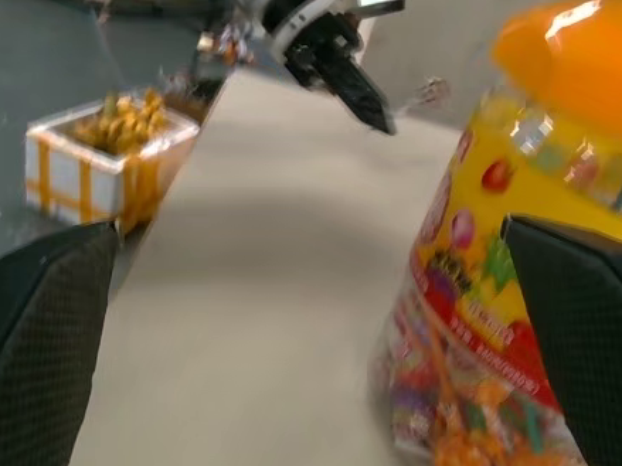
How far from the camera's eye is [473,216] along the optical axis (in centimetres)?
23.0

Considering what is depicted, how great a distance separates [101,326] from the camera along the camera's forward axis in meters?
0.09

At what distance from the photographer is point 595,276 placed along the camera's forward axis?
0.249ft

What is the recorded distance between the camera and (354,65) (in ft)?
1.43

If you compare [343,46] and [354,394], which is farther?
[343,46]

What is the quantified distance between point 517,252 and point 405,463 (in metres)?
0.20

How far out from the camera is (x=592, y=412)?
79 mm

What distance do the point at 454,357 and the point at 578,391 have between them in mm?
175

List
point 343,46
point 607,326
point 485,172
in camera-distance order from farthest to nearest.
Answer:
point 343,46
point 485,172
point 607,326

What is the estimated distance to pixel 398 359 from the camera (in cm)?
28.7

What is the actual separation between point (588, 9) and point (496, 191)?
0.08 metres

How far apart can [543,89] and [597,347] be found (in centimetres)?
14.8

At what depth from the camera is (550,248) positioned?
0.09 metres

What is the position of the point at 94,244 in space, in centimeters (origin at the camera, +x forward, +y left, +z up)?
(8.7, 3.4, -0.2)

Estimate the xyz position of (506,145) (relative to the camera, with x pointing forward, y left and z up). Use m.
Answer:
(0.215, -0.075, 0.034)

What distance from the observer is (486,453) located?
0.26 m

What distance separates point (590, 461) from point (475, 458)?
0.660ft

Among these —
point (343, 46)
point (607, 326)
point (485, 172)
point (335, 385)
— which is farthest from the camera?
point (343, 46)

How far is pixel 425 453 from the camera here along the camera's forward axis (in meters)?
0.28

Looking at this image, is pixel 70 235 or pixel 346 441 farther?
pixel 346 441

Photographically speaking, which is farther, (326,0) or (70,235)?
(326,0)

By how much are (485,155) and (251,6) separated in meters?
0.27

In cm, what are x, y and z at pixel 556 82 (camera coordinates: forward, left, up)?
(19.7, -8.6, 5.3)
